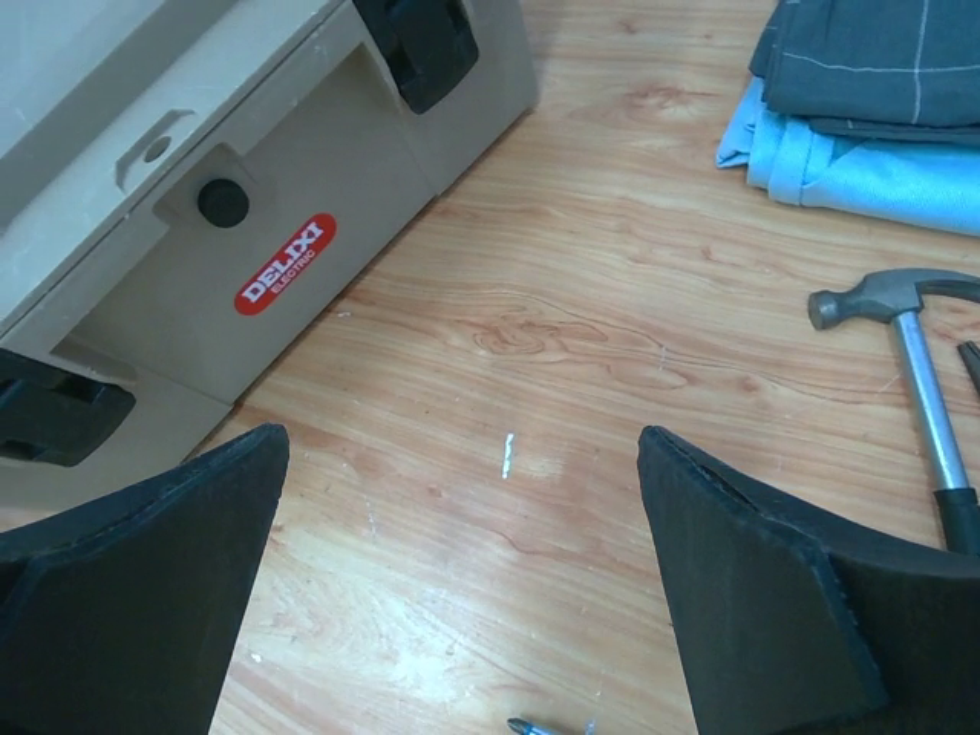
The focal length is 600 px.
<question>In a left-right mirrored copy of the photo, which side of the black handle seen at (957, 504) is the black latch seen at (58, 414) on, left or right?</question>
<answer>Right</answer>
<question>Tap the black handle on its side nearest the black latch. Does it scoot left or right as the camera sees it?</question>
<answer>Right</answer>
